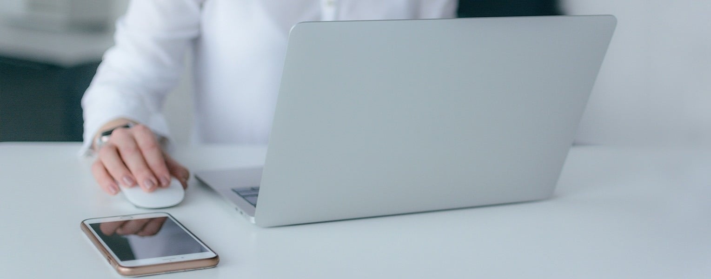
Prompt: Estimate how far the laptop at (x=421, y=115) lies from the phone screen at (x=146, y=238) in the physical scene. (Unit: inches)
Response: ~10.9 in

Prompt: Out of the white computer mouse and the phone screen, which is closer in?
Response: The phone screen

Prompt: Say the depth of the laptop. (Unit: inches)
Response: ~37.4 in

